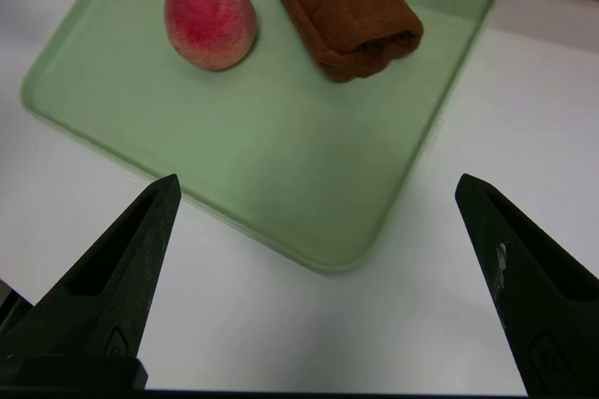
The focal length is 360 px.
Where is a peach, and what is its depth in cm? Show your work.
Pixel: (209, 25)
Edge pixels: (167, 35), (255, 35)
Apparent size = 255 - 167 = 88 px
Actual size: about 6.8 cm
Depth = focal length * actual size / apparent size = 360 * 6.8 / 88 = 27.8 cm
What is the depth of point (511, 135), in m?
0.251
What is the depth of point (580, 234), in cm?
22.5
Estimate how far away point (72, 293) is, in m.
0.073
